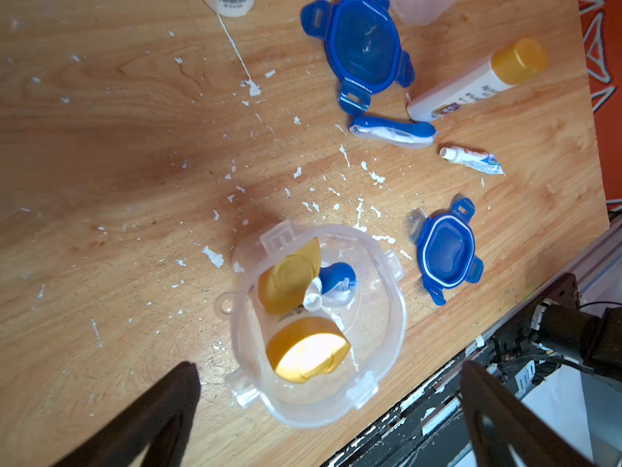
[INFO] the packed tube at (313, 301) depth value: 0.136m
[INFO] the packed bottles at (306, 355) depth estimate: 0.128m
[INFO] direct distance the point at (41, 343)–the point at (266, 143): 0.211m
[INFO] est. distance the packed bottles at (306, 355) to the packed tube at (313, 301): 0.024m
